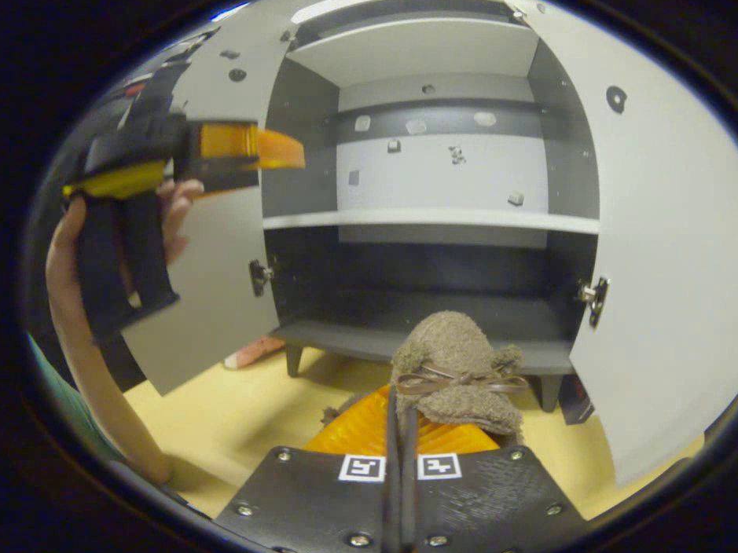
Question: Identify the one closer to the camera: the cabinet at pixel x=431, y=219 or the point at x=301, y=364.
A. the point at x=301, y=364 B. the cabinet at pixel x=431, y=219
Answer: B. the cabinet at pixel x=431, y=219

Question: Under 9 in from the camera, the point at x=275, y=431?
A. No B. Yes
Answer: A. No

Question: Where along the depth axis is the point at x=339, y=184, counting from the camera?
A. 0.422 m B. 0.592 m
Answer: B. 0.592 m

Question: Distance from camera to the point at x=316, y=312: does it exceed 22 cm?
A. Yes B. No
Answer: A. Yes

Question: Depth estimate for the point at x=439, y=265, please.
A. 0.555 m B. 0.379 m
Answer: A. 0.555 m

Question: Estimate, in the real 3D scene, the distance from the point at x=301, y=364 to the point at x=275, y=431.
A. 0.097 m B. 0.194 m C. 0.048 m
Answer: B. 0.194 m

